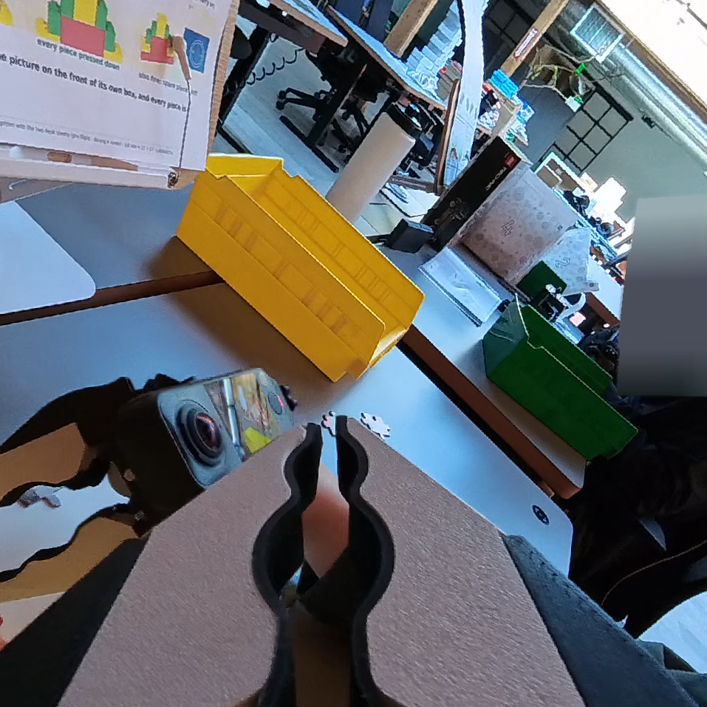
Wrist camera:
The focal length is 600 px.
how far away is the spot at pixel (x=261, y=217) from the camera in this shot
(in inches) It's 28.0 inches away.
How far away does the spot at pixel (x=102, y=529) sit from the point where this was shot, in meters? That's 0.281 meters.
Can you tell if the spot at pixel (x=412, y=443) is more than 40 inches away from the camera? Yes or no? no
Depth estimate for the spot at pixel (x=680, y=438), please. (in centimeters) Looks like 123.3 centimeters.
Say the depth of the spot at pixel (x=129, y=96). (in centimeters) Depth: 45.7 centimeters.
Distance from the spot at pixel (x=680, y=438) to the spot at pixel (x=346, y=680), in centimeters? About 106.9 centimeters, straight-line.
